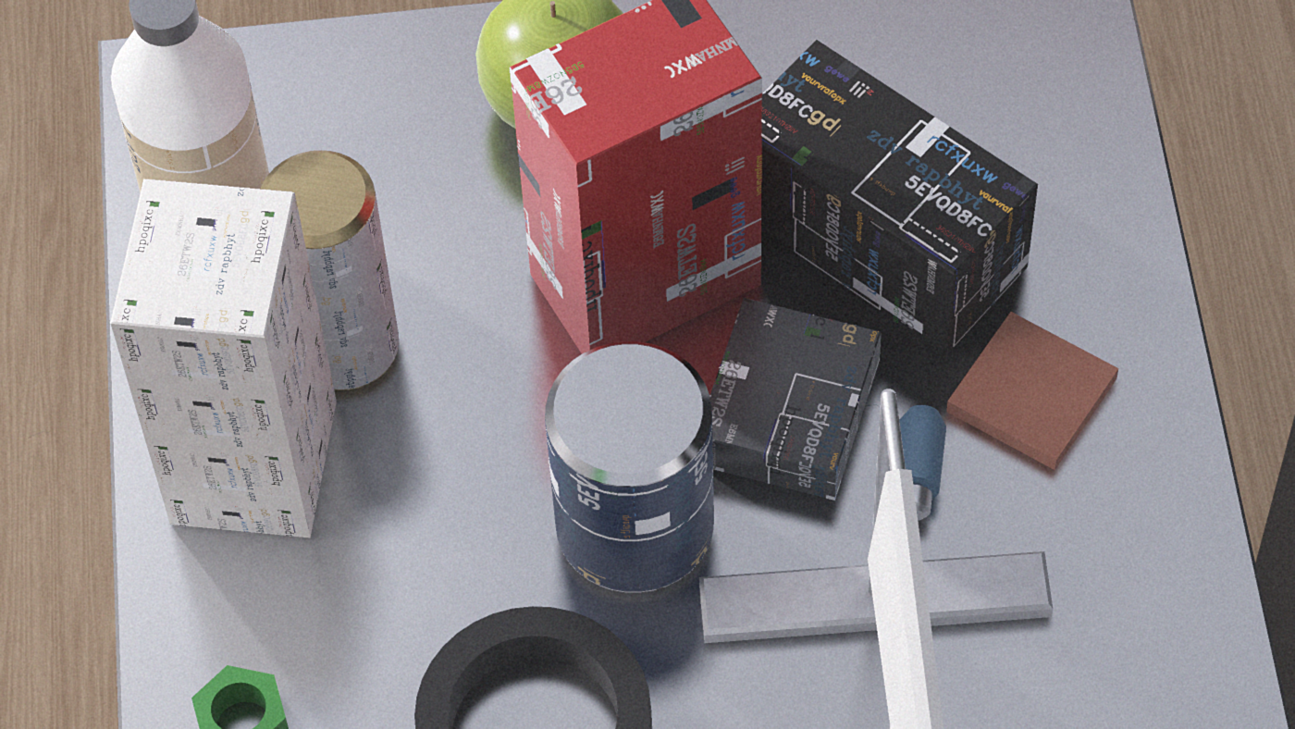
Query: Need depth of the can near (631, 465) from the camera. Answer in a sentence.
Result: The camera's distance to the can near (631, 465) comes out to 1.54 m.
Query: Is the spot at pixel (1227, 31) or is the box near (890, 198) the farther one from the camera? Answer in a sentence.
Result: Of the spot at pixel (1227, 31) and the box near (890, 198), the one farther from the camera is the spot at pixel (1227, 31).
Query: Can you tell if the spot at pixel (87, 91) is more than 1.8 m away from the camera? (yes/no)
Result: yes
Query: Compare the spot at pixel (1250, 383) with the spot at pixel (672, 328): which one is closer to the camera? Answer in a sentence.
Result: Of the spot at pixel (1250, 383) and the spot at pixel (672, 328), the shallower in depth is the spot at pixel (672, 328).
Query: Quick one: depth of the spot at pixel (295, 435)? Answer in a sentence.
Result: From the viewpoint of this photo, the spot at pixel (295, 435) is 1.59 m away.
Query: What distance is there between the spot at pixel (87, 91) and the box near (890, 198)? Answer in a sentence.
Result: In the real scene, the spot at pixel (87, 91) and the box near (890, 198) are separated by 1.20 m, point to point.
